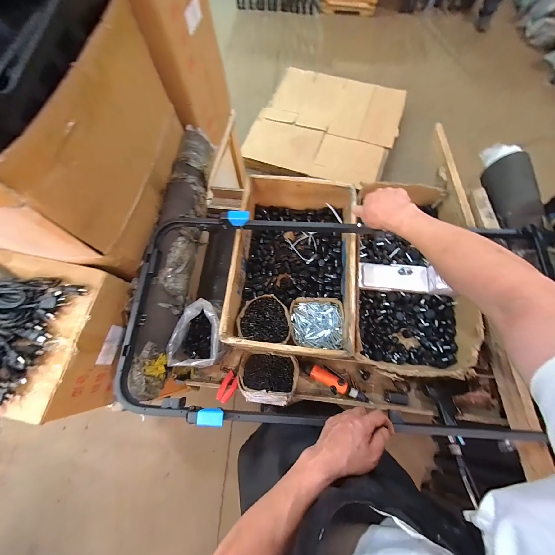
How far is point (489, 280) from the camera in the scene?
0.330 meters

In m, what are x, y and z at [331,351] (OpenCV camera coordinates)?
(0.135, 0.184, 0.606)

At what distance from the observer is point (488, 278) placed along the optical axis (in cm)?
33.2

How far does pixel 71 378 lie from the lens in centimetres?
54.9

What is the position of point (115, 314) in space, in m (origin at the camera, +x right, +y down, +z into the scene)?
(-0.436, 0.099, 0.655)

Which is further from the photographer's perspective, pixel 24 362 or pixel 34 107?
pixel 24 362

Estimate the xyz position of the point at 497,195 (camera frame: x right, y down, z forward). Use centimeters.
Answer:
(71.7, -26.6, 79.2)

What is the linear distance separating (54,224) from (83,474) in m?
1.504

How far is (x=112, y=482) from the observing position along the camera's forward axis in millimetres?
1273

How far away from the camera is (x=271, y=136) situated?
1.782 m

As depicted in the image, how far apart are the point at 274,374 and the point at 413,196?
75.3 centimetres

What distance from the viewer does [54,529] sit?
1.185 metres

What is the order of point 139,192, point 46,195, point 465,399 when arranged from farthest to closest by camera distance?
point 465,399
point 139,192
point 46,195

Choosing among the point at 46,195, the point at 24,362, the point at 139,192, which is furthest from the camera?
the point at 139,192

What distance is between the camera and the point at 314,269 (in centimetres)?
81.2

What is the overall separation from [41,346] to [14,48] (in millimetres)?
542

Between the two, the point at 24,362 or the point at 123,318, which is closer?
the point at 24,362

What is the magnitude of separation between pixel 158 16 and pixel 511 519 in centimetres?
105.0

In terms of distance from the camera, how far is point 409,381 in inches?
30.41

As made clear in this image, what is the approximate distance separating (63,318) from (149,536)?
53.39 inches

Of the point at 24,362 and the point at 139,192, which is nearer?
the point at 24,362

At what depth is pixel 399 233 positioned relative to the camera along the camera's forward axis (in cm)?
46.7

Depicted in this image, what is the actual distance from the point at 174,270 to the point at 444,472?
1.532 m
